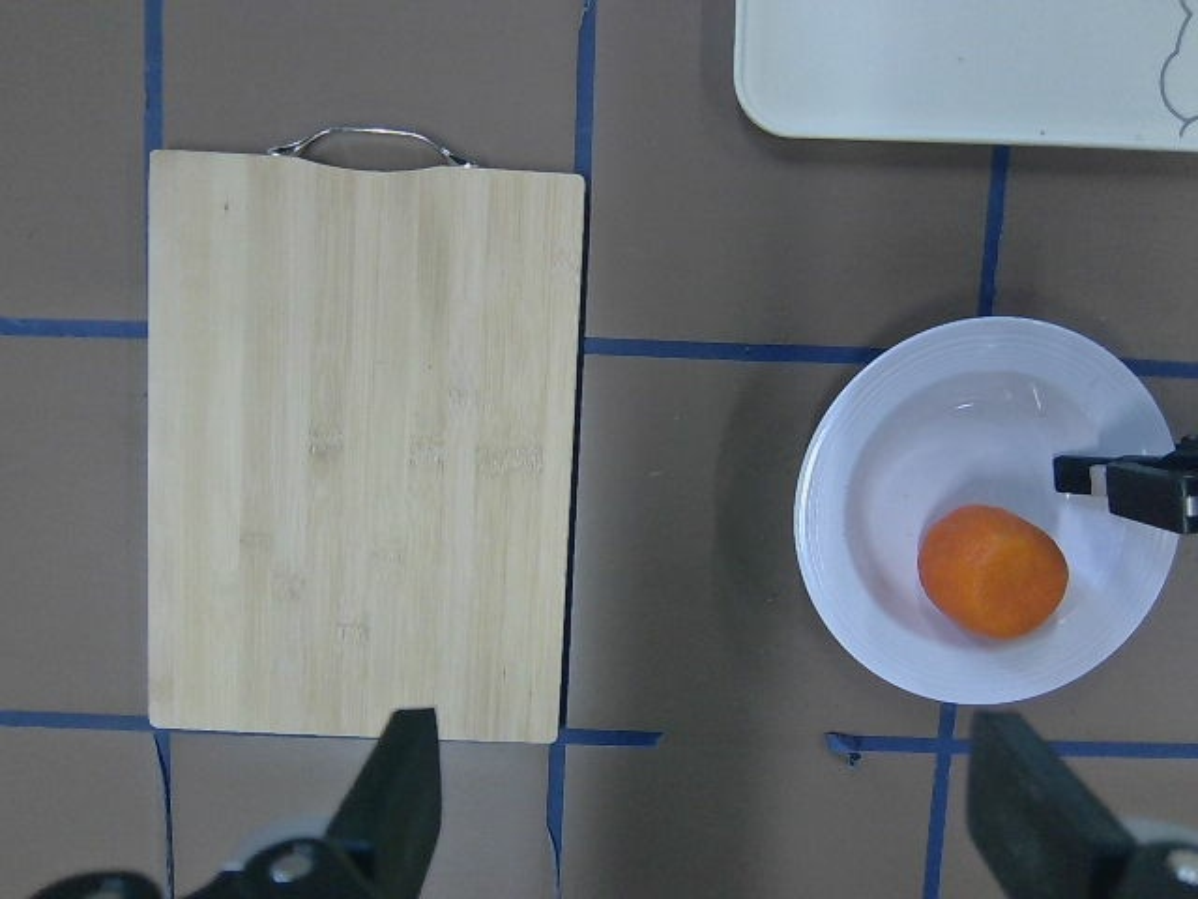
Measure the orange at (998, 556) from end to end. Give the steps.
True size ≈ 6.7 cm
Edges: (959, 624), (1022, 518)
Size in the image = √((1022 - 959)² + (624 - 518)²) = 123 px
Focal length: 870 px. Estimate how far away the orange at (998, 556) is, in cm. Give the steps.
Distance = focal length × true size / size in the image = 870 × 6.7 / 123 = 47.4 cm
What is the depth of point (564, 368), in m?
0.499
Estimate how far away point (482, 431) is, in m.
0.502
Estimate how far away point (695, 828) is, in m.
0.542
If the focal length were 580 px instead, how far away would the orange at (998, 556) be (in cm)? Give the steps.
Distance = focal length × true size / size in the image = 580 × 6.7 / 123 = 31.6 cm
